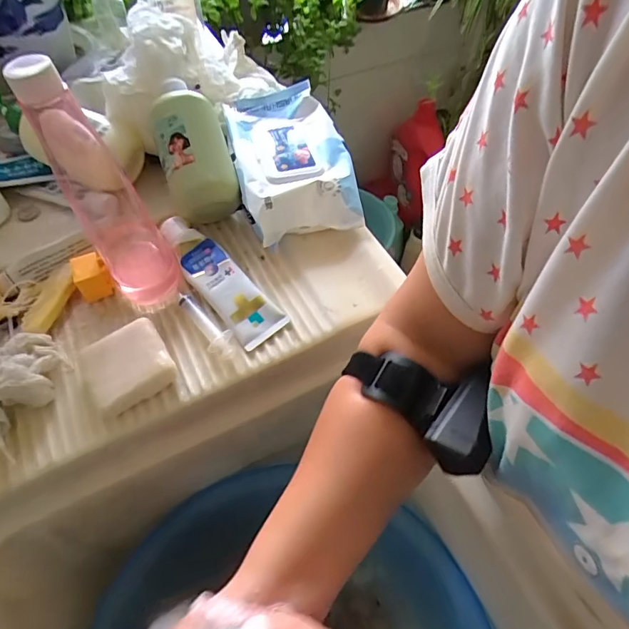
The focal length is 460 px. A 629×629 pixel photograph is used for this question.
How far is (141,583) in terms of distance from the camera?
429 mm

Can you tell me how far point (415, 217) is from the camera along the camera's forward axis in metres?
1.61

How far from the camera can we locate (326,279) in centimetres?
44.5

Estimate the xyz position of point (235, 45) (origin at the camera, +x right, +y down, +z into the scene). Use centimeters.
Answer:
(-10.9, -37.1, 63.2)

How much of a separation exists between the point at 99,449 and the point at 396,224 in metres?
1.29

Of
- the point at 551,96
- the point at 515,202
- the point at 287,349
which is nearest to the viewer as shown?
the point at 551,96

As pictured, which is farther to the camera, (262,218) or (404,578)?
(404,578)

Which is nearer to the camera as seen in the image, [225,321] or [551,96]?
[551,96]

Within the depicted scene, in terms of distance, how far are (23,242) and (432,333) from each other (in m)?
0.45

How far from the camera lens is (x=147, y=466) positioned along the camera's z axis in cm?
40.7

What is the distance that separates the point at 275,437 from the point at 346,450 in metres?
0.21

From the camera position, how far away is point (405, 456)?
0.949 ft

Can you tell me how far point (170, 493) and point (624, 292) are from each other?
424mm

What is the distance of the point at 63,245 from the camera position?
46.2cm

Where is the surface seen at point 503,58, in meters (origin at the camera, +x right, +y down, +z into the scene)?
(0.094, -0.128, 0.229)

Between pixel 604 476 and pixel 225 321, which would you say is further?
pixel 225 321

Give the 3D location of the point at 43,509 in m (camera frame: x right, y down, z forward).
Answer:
(-0.224, 0.161, 0.378)

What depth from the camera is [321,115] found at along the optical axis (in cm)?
52.0

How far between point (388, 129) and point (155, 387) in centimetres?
144.5

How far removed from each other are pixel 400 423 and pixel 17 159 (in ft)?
1.67

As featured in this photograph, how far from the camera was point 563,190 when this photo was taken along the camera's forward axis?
20.9 centimetres

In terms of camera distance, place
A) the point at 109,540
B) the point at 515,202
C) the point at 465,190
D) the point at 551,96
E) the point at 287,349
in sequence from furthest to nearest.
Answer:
the point at 109,540
the point at 287,349
the point at 465,190
the point at 515,202
the point at 551,96

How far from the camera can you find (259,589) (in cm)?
26.4
